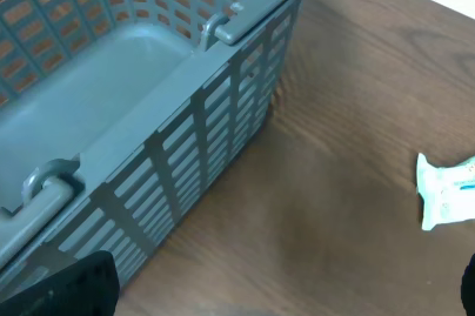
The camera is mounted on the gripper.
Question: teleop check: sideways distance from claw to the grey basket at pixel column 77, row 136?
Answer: Left 235 mm.

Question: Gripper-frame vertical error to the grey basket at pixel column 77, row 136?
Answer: Down 111 mm.

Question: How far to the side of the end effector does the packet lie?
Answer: Right 202 mm.

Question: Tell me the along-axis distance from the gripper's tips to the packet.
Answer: 290 mm.

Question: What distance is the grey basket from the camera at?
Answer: 423 mm.

